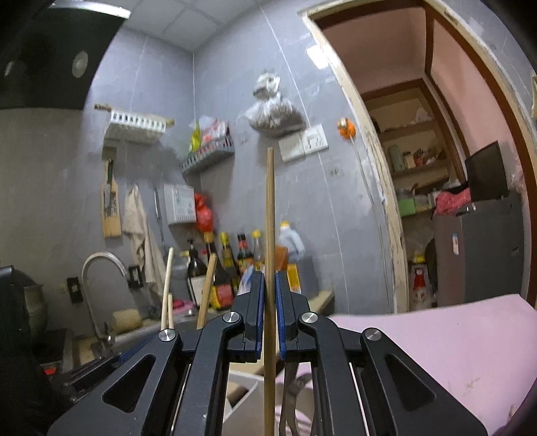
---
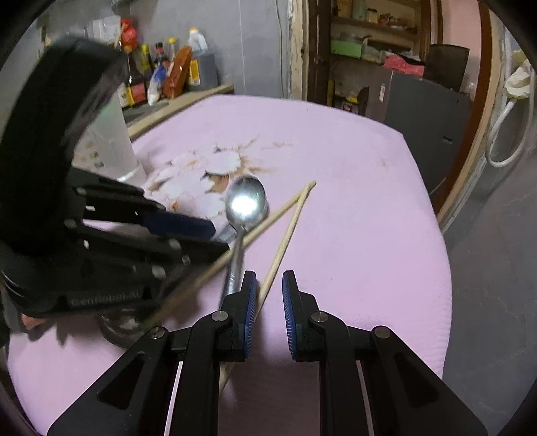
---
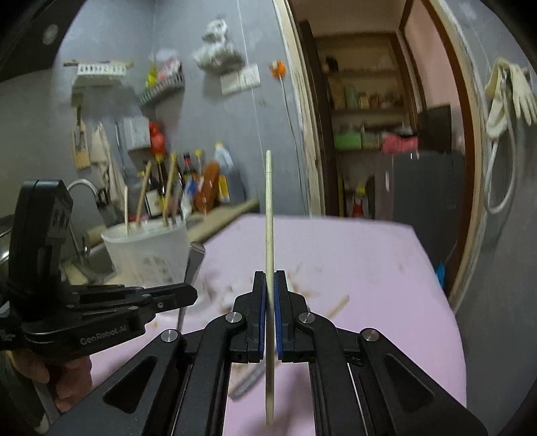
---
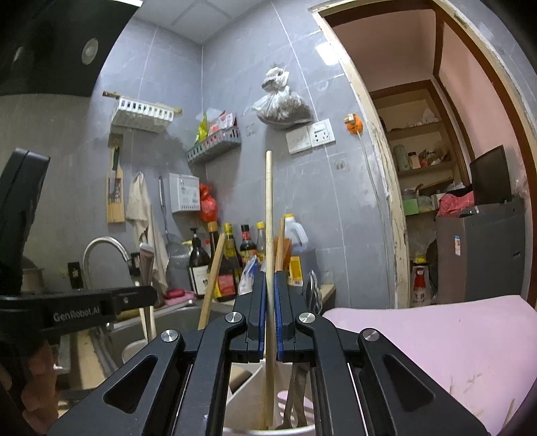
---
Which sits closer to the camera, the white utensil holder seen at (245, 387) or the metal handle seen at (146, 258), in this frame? white utensil holder
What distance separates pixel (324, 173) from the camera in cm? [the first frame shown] 63.6
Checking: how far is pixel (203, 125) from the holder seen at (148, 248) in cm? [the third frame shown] 75.5
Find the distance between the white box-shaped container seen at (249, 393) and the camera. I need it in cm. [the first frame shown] 11.7
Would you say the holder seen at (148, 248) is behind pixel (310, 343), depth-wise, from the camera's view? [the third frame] yes
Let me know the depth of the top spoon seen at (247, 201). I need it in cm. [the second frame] 16.0
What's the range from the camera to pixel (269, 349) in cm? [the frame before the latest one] 10.4
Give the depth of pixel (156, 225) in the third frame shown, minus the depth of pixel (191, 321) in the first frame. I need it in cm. -30.9
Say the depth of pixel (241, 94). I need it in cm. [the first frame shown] 80.5
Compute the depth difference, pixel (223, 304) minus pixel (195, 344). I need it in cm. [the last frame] 55.0
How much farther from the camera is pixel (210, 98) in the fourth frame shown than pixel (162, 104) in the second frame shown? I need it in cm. 42.8
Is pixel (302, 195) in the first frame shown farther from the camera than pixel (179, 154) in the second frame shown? yes
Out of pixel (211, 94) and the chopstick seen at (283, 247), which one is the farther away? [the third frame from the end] pixel (211, 94)
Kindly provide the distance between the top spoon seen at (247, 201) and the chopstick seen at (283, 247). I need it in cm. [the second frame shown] 4.5
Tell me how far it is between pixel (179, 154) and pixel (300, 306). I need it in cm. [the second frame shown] 25.2
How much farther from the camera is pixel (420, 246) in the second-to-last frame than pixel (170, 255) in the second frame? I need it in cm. 21.9
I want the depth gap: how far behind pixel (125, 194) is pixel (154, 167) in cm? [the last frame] 11.4
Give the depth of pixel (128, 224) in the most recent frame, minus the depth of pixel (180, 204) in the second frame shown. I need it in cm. 43.2
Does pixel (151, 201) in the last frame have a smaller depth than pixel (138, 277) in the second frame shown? no
